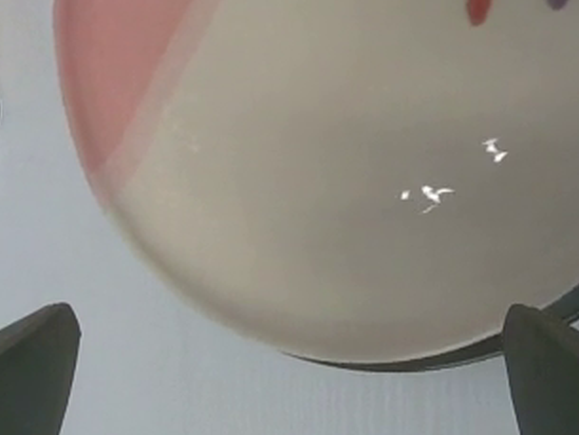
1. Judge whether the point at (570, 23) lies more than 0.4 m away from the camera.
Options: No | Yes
No
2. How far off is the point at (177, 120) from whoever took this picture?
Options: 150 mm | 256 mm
256 mm
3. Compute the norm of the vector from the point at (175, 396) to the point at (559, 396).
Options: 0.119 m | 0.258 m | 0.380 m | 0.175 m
0.258 m
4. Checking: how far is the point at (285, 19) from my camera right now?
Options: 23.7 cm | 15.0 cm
23.7 cm
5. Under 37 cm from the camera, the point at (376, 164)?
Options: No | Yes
Yes
